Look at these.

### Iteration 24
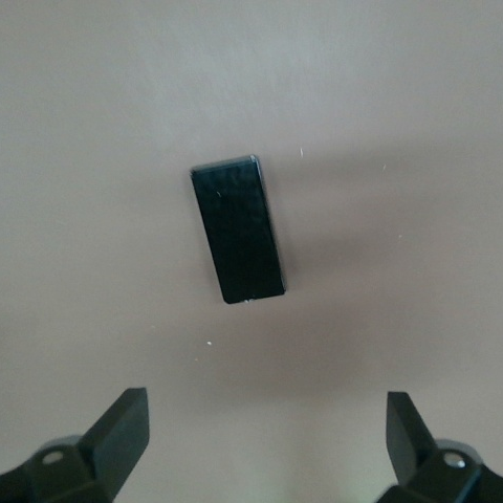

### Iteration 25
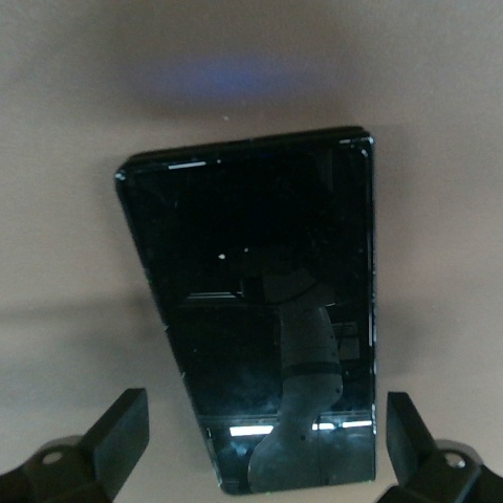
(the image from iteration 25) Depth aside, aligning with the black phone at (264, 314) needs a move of 0cm to the left and 4cm up.
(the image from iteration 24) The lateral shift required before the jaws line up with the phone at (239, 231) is 5cm to the left.
